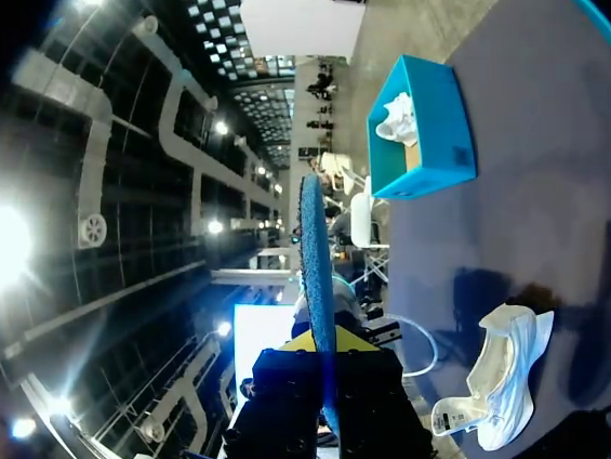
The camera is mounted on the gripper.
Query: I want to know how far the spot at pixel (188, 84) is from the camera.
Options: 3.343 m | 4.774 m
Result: 4.774 m
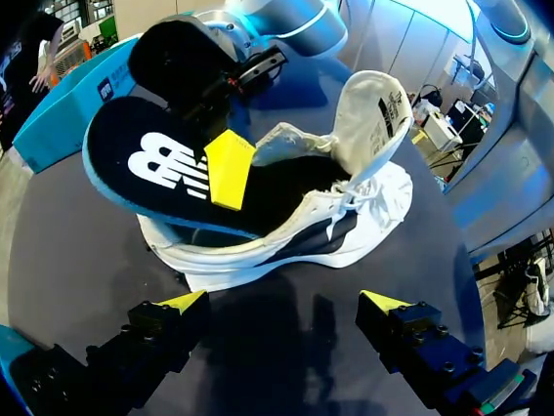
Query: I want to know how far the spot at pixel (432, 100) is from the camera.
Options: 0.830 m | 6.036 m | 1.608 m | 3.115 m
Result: 1.608 m
